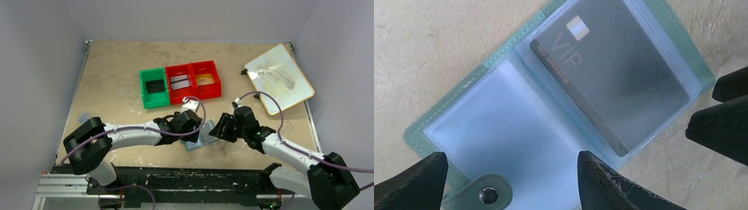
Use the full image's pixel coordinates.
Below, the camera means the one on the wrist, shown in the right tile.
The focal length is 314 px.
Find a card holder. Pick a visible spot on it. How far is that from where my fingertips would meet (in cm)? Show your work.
Where the fingertips would meet: at (511, 159), depth ≈ 14.8 cm
Card holder: at (420, 140), depth ≈ 17.1 cm
Ahead = object depth - fingertip depth = 17.1 - 14.8 = 2.3 cm
Right of the fingertips ≈ -5.1 cm
Down from the fingertips ≈ -0.6 cm
Total distance = √(ahead² + right² + down²) = √(2.3² + (-5.1)² + (-0.6)²) = 5.6 cm
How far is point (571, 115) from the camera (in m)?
0.18
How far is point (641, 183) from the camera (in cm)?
20.1
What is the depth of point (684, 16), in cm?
18.6
